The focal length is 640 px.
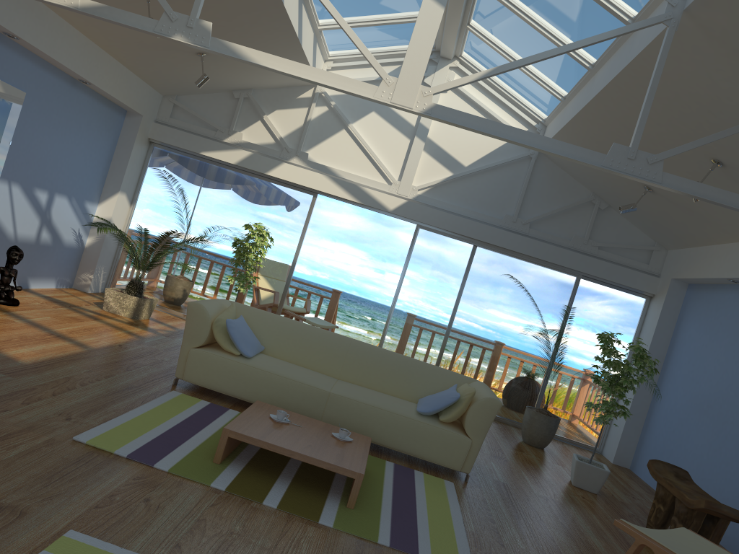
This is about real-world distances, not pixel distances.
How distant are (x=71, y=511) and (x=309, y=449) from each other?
4.34 feet

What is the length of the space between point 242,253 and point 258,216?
868 mm

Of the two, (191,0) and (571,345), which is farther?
(571,345)

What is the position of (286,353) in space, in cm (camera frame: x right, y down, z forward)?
(-69, 63, 531)

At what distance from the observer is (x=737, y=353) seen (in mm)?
5798

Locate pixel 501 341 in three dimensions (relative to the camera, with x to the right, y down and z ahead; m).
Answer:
(1.58, 0.78, 7.70)

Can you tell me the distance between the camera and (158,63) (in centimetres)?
680

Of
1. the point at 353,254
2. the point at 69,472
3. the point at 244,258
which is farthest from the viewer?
the point at 353,254

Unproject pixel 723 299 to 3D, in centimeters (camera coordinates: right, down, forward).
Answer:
(351, 23, 635)

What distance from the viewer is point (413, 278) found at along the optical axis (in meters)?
7.76

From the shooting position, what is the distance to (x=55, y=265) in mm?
7086

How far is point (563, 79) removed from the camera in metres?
6.38

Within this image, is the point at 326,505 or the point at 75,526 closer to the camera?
the point at 75,526

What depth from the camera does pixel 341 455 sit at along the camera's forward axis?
11.9 feet

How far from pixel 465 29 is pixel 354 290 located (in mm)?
8202

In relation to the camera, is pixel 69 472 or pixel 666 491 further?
pixel 666 491

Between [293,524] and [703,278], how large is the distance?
205 inches

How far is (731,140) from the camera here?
4566mm

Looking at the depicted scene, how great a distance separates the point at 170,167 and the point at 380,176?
8.61 feet

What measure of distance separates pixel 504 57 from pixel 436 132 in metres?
1.30

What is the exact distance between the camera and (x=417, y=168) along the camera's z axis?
7797 mm

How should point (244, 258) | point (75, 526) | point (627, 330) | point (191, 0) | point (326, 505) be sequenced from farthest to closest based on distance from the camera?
1. point (627, 330)
2. point (244, 258)
3. point (191, 0)
4. point (326, 505)
5. point (75, 526)

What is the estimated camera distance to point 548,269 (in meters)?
7.68
